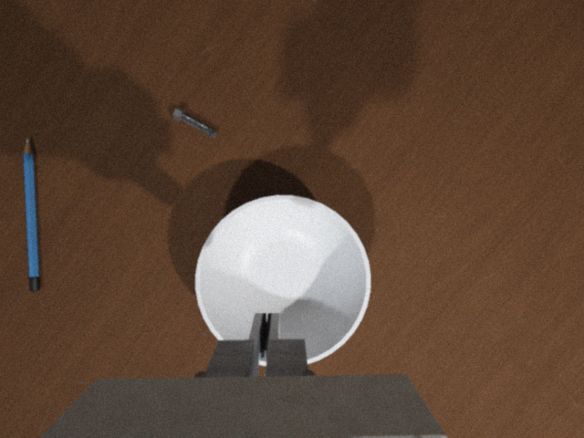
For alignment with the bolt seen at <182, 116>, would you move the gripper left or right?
My answer: left.

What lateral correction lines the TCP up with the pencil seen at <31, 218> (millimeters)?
It comes to 206 millimeters to the left.

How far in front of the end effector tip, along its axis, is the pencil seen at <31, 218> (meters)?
Close to 0.105 meters.

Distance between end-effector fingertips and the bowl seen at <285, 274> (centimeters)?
Approximately 10.5 centimeters.

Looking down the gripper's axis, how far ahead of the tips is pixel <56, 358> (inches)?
About 4.2 inches.

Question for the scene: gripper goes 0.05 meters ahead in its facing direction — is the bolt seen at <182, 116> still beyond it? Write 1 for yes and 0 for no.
1

